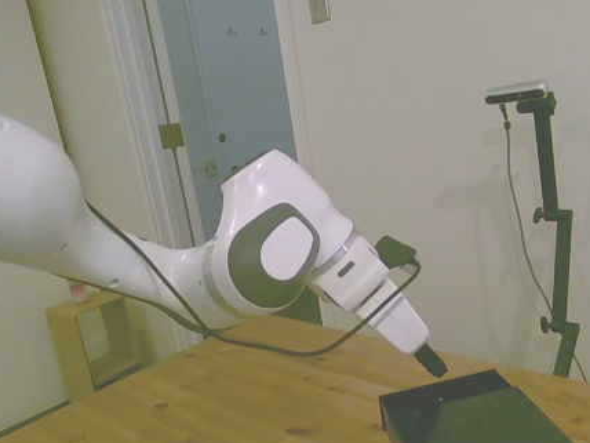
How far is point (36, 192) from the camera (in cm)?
39.0
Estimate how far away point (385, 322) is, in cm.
55.1
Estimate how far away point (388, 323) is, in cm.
55.1
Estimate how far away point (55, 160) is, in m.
0.41
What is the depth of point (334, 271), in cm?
58.2
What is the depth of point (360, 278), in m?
0.55
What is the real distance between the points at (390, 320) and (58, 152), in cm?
33.4
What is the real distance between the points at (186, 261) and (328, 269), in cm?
15.1
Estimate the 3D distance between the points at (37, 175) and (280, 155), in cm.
24.1
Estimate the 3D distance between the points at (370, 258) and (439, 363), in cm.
18.1
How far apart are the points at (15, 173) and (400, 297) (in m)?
0.35
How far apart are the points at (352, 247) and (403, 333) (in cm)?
10.7
